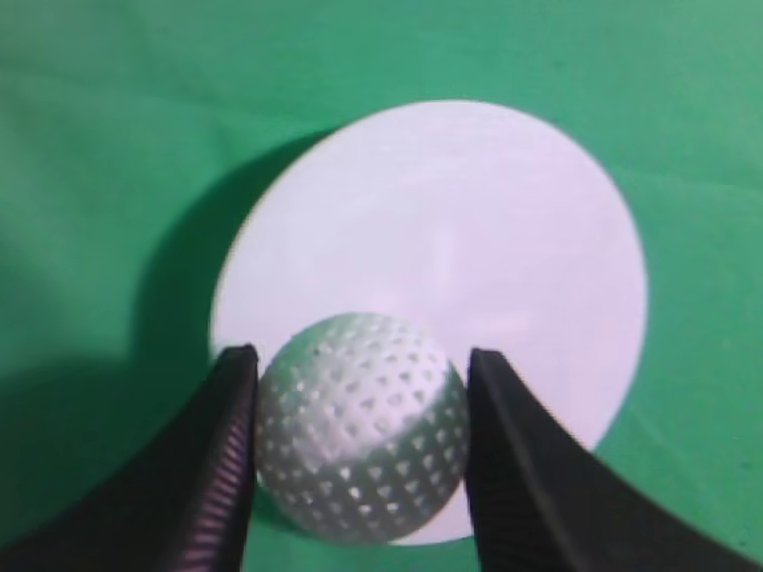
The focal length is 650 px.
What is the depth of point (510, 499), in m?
0.085
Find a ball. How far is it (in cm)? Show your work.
Position in the image: (362, 432)
Endpoints: (362, 314), (362, 543)
Size in pixels = 543 − 314 = 229 px
Real size ≈ 3.6 cm
Distance = focal length × real size ÷ size in pixels = 650 × 3.6 ÷ 229 = 10.2 cm
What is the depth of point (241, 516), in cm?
9.4
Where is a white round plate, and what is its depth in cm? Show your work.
Position in the image: (457, 218)
Endpoints: (255, 207), (646, 302)
Size in pixels = √((646 − 255)² + (302 − 207)²) = 402 px
Real size ≈ 10.9 cm
Distance = focal length × real size ÷ size in pixels = 650 × 10.9 ÷ 402 = 17.6 cm
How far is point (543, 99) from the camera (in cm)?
18.0
